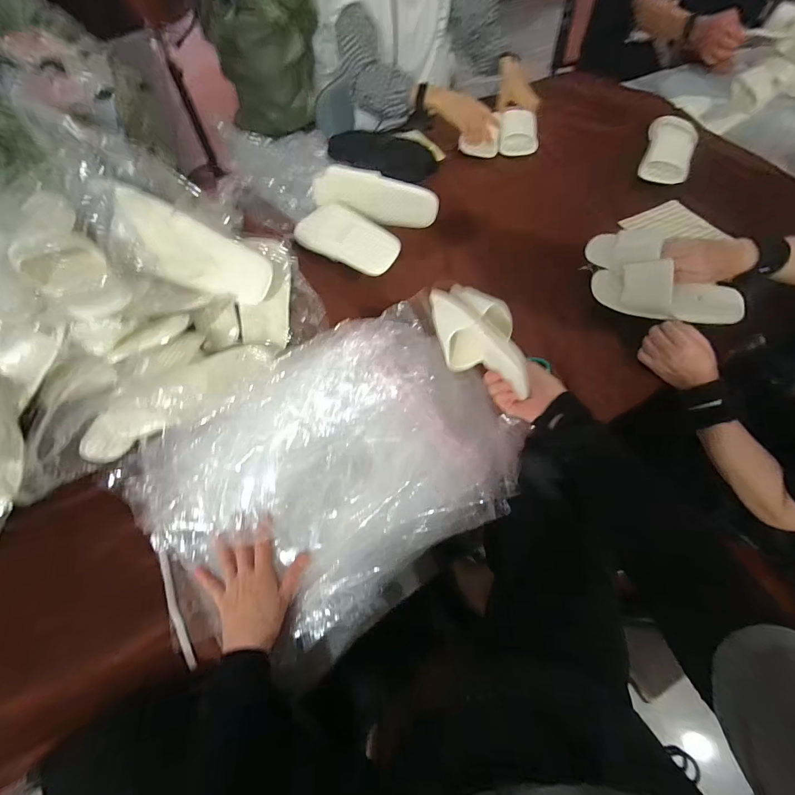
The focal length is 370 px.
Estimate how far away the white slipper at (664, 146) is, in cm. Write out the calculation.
Edge pixels: (678, 116), (659, 184)
Actual size parallel to the image plane ≈ 17.6 cm
Size in the image = √((678 − 659)² + (184 − 116)²) = 71 px
Distance = focal length × actual size / size in the image = 370 × 17.6 / 71 = 91.7 cm
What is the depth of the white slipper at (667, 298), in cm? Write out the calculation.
Edge pixels: (590, 281), (743, 298)
Actual size parallel to the image plane ≈ 26.9 cm
Size in the image = √((743 − 590)² + (298 − 281)²) = 154 px
Distance = focal length × actual size / size in the image = 370 × 26.9 / 154 = 64.6 cm
